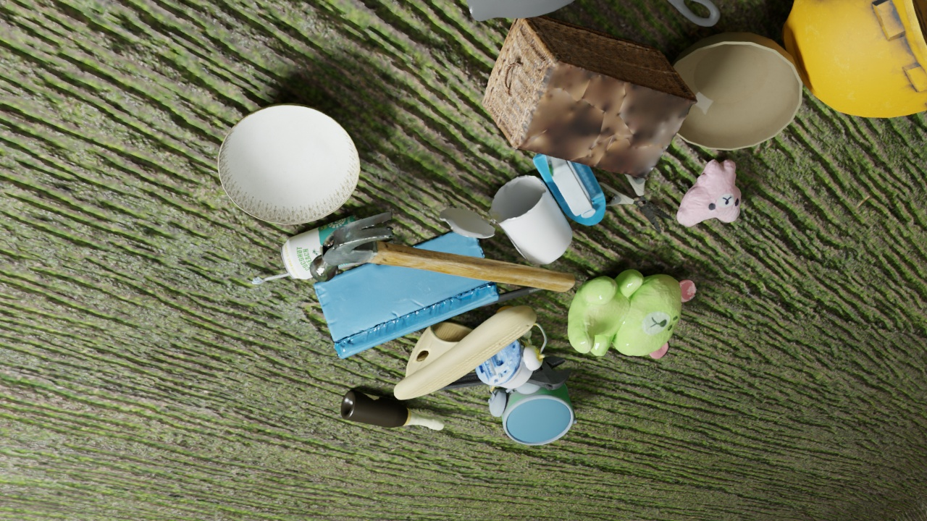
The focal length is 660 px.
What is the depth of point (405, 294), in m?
0.862
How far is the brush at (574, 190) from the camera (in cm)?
81.8
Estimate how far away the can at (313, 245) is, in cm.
81.0
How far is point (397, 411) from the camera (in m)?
1.062
